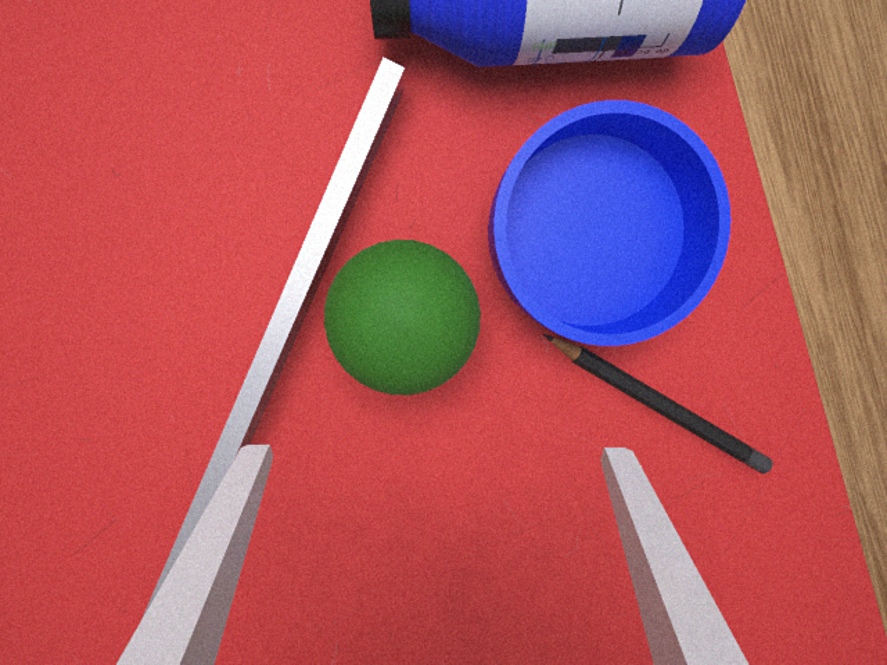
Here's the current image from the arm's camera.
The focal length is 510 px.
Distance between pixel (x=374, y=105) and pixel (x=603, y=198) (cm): 9.8
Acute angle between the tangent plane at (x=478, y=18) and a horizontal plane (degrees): 55
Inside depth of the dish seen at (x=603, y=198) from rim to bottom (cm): 2.3
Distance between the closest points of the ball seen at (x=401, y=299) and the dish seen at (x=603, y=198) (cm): 1.2
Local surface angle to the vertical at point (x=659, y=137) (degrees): 3
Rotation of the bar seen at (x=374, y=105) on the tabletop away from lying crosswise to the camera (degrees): 66
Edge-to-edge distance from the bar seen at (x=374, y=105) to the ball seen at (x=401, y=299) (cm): 0.9
